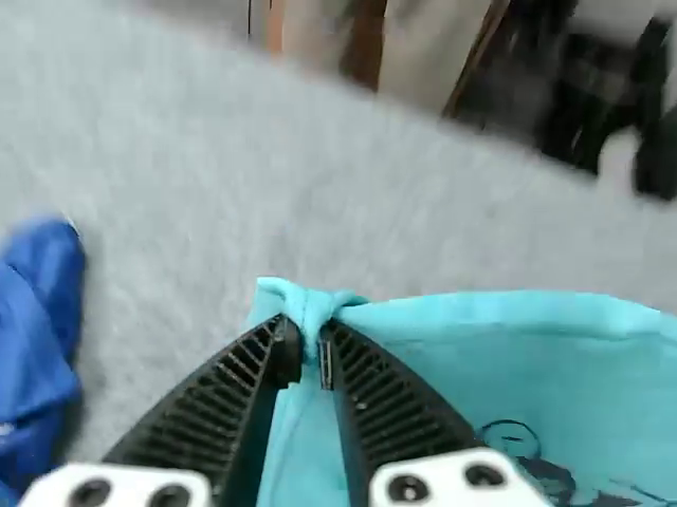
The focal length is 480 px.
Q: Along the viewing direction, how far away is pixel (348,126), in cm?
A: Pixel (348,126) sits about 43.7 cm away.
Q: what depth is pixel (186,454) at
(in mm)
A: Close to 82 mm.
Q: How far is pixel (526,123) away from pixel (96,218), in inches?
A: Roughly 43.5 in in a straight line.
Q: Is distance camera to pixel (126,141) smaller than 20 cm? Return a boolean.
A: false
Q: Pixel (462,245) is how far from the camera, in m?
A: About 0.393 m.
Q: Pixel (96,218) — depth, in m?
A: Roughly 0.382 m.
